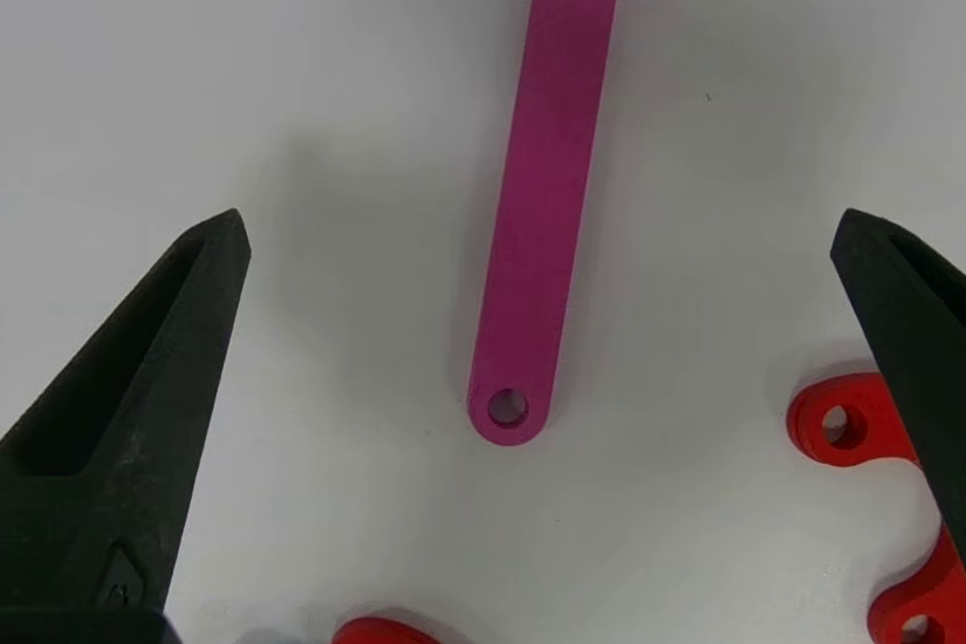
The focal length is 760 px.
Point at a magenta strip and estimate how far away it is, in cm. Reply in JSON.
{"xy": [547, 155], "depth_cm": 16.3}
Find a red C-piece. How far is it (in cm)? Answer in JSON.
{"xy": [833, 424], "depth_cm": 17.2}
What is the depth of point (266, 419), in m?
0.174
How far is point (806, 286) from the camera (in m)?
0.172
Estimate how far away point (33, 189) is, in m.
0.175
